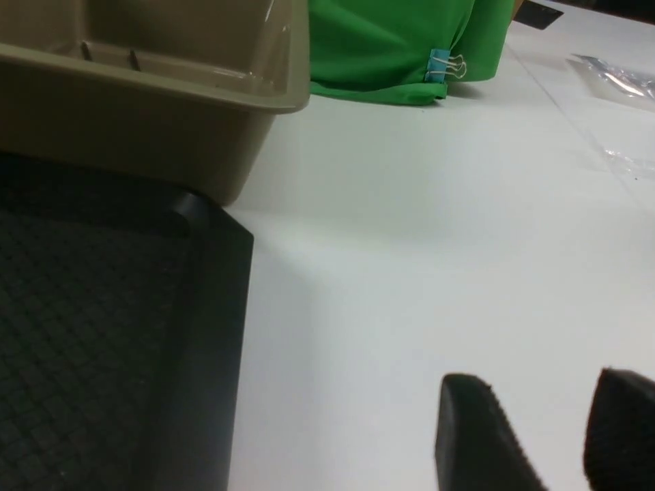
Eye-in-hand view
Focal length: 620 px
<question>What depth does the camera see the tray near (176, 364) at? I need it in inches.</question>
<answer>10.6</answer>
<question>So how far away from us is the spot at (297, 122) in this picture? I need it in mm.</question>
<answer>565</answer>
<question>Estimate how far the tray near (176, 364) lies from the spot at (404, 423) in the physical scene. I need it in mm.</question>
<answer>115</answer>
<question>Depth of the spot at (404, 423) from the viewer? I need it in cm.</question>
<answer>30.4</answer>
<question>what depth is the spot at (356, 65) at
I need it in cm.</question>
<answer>61.9</answer>
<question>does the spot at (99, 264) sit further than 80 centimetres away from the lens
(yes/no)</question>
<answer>No</answer>
